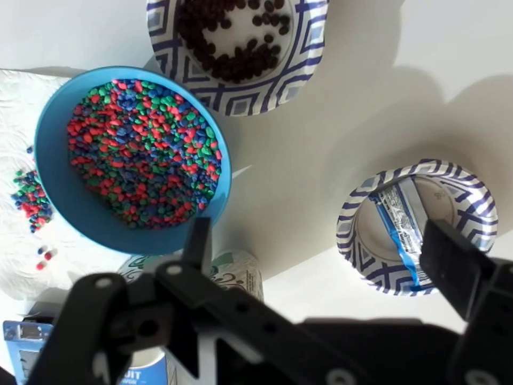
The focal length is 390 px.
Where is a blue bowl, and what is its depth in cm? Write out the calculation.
Location: (80, 207)
Edge pixels: (58, 213), (204, 106)
Size in the image = sqrt((204 - 58)^2 + (213 - 106)^2) = 181 px
Physical size ≈ 17.1 cm
Distance = focal length * physical size / size in the image = 390 * 17.1 / 181 = 36.8 cm
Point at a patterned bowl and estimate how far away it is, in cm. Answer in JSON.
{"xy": [249, 98], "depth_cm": 35.1}
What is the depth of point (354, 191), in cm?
37.5
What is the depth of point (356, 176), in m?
0.403
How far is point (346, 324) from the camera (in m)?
0.096
